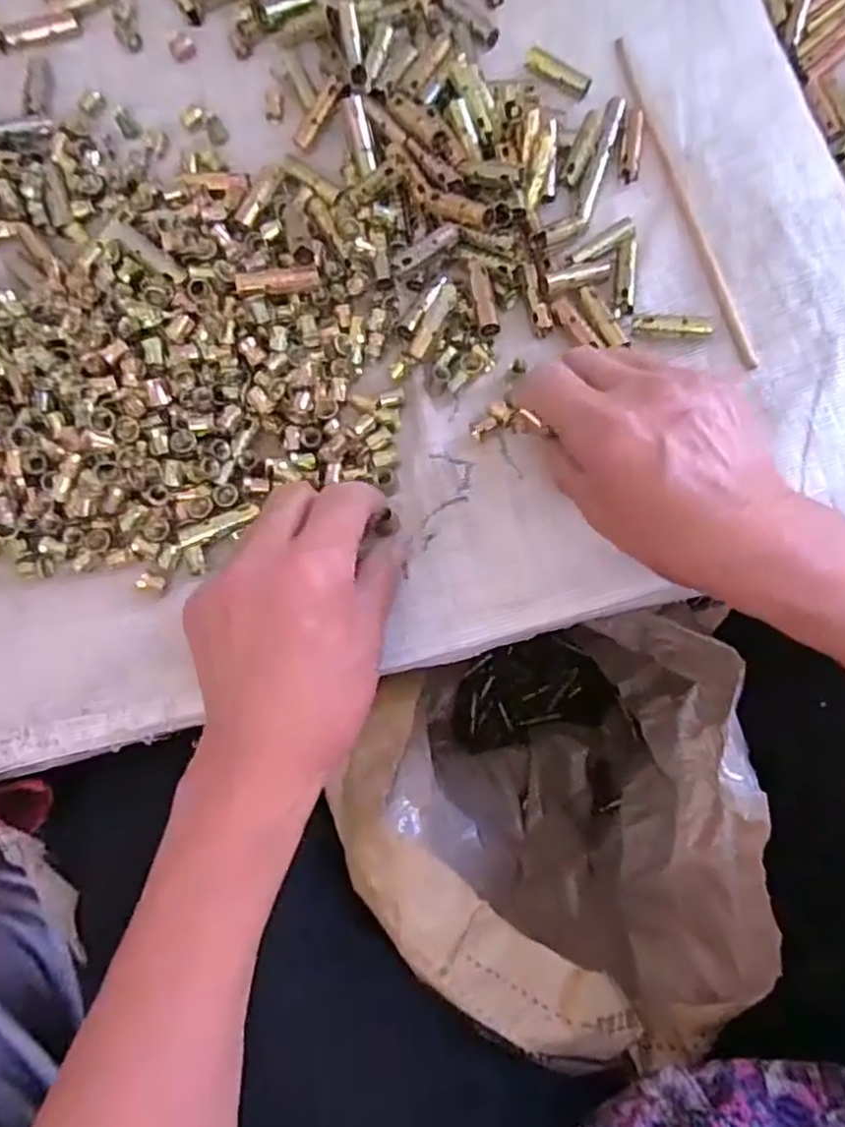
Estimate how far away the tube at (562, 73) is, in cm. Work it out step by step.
Opposite edges: (526, 54), (587, 92)
True span ~ 4.2 cm
Span in pixels = sqrt((587 - 526)**2 + (92 - 54)**2) = 72 px
Focal length ~ 670 px
Depth = focal length * true span / span in pixels = 670 * 4.2 / 72 = 39.1 cm
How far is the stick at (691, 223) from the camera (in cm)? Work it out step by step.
Opposite edges: (617, 37), (754, 369)
True span ~ 19.6 cm
Span in pixels = sqrt((754 - 617)**2 + (369 - 37)**2) = 359 px
Depth = focal length * true span / span in pixels = 670 * 19.6 / 359 = 36.6 cm
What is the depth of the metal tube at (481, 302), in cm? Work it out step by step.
Opposite edges: (475, 259), (490, 337)
True span ~ 4.1 cm
Span in pixels = sqrt((490 - 475)**2 + (337 - 259)**2) = 79 px
Depth = focal length * true span / span in pixels = 670 * 4.1 / 79 = 34.8 cm
